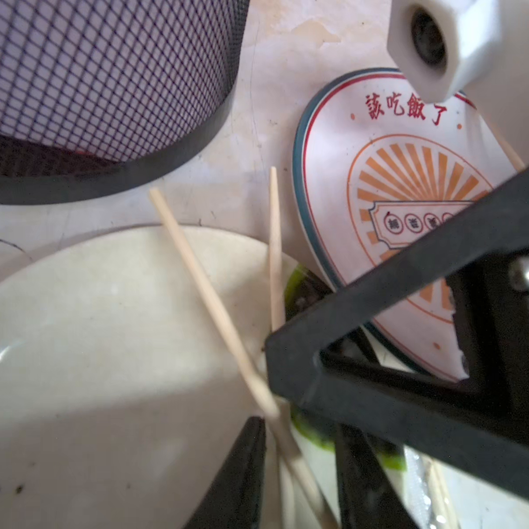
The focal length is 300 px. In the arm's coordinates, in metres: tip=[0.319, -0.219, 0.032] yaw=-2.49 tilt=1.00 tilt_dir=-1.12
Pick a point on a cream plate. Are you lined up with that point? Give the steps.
Cream plate: at (54, 343)
Going straight down, the gripper lands at: (287, 430)
Error right in the image ≈ -0.080 m
Error up in the image ≈ 0.025 m
Image right, in the arm's axes = (cos(yaw), sin(yaw)) = (cos(-2.49), sin(-2.49)) = (-0.795, -0.606)
Image up, in the arm's axes = (-sin(yaw), cos(yaw)) = (0.606, -0.795)
Move = error right · image right + error up · image up = -0.080 · (-0.795, -0.606) + 0.025 · (0.606, -0.795) = (0.079, 0.029) m
Target = tip + move = (0.319, -0.219) + (0.079, 0.029) = (0.398, -0.190) m
Distance to move = √(0.079² + 0.029²) = 0.084 m
Lined up (within 0.02 m)? 0.084 ≥ 0.02, so no
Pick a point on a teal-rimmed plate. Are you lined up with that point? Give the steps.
Teal-rimmed plate: at (329, 150)
Going straight down, the gripper lands at: (287, 430)
Error right in the image ≈ 0.021 m
Error up in the image ≈ 0.131 m
Image right, in the arm's axes = (cos(yaw), sin(yaw)) = (cos(-2.49), sin(-2.49)) = (-0.795, -0.606)
Image up, in the arm's axes = (-sin(yaw), cos(yaw)) = (0.606, -0.795)
Move = error right · image right + error up · image up = 0.021 · (-0.795, -0.606) + 0.131 · (0.606, -0.795) = (0.063, -0.117) m
Target = tip + move = (0.319, -0.219) + (0.063, -0.117) = (0.382, -0.336) m
Distance to move = √(0.063² + (-0.117)²) = 0.133 m
Lined up (within 0.02 m)? 0.133 ≥ 0.02, so no
